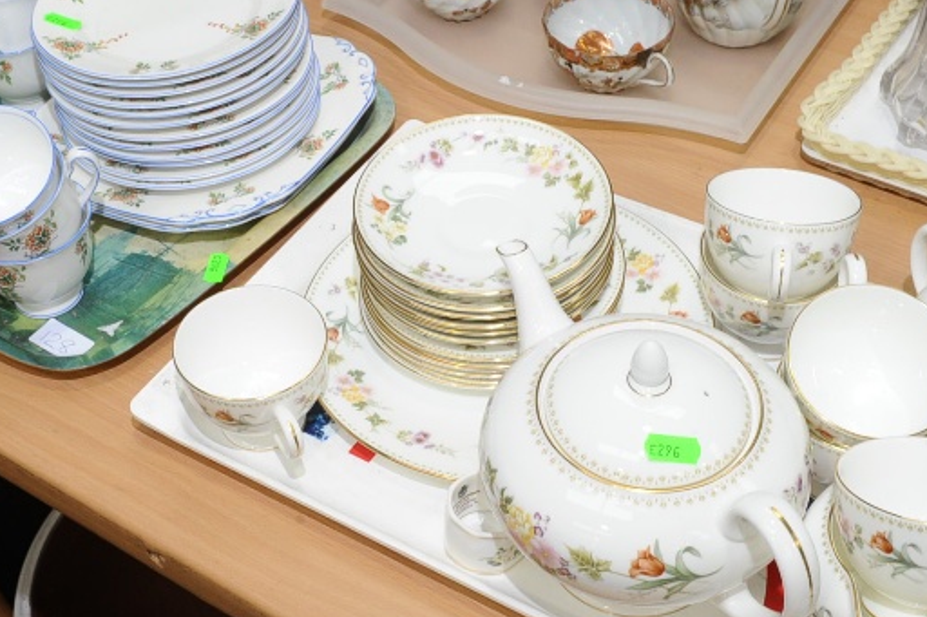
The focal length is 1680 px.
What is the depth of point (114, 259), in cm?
99.3
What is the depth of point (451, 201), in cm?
92.8
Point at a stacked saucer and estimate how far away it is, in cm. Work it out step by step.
Location: (178, 58)
Endpoints: (33, 40), (315, 76)
Apparent size = √((315 − 33)² + (76 − 40)²) = 284 px
Actual size ≈ 17.2 cm
Depth = focal length × actual size / apparent size = 1680 × 17.2 / 284 = 101.7 cm
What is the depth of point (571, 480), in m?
0.73
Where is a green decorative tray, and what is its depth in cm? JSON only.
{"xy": [111, 286], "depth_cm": 97.6}
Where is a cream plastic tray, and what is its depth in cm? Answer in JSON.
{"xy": [699, 66], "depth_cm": 111.5}
